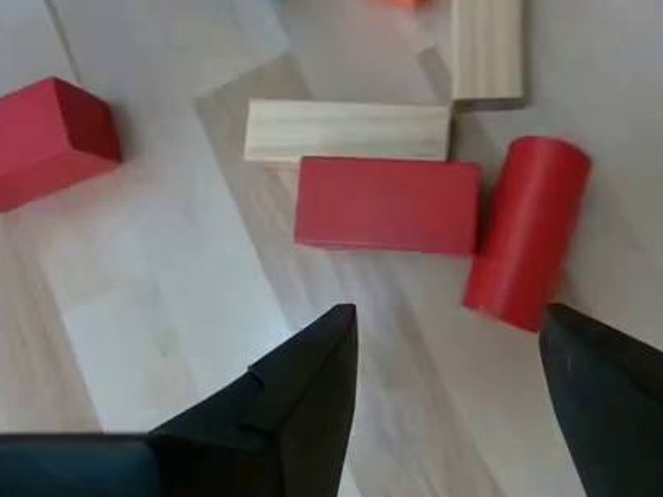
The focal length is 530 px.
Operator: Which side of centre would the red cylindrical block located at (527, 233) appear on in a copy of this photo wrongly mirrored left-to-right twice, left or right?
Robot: right
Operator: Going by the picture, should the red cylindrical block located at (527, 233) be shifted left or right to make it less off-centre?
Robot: left
